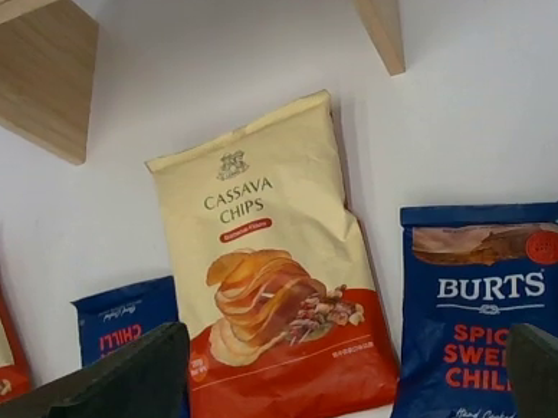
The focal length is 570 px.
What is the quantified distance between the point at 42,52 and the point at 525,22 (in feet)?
1.695

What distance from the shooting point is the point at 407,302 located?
0.429 metres

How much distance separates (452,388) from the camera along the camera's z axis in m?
0.371

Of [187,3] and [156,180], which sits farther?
[187,3]

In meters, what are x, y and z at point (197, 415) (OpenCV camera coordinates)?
(-0.069, 0.175, 0.474)

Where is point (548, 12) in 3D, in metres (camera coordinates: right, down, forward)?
(0.237, -0.174, 0.485)

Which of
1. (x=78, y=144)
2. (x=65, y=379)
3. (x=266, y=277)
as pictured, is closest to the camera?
(x=65, y=379)

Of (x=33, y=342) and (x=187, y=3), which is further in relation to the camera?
(x=187, y=3)

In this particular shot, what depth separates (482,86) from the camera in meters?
0.490

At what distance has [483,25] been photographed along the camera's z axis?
511 mm

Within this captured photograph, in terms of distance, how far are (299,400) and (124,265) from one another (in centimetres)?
26.3

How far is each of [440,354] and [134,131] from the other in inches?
17.39

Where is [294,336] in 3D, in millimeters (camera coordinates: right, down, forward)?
(12, 104, 454)

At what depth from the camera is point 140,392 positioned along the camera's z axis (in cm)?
11.9

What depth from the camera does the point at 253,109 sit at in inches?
23.71

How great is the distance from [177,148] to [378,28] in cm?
26.1

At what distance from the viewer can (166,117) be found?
2.160 ft

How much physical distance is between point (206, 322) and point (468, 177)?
10.02 inches

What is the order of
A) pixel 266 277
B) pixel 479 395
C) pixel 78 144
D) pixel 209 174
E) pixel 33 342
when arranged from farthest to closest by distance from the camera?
pixel 78 144 → pixel 33 342 → pixel 209 174 → pixel 266 277 → pixel 479 395

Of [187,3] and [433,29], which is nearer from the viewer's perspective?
[433,29]

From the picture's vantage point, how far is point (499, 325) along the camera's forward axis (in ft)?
1.256

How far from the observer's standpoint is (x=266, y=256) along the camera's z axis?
484 millimetres

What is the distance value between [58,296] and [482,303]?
1.501 ft
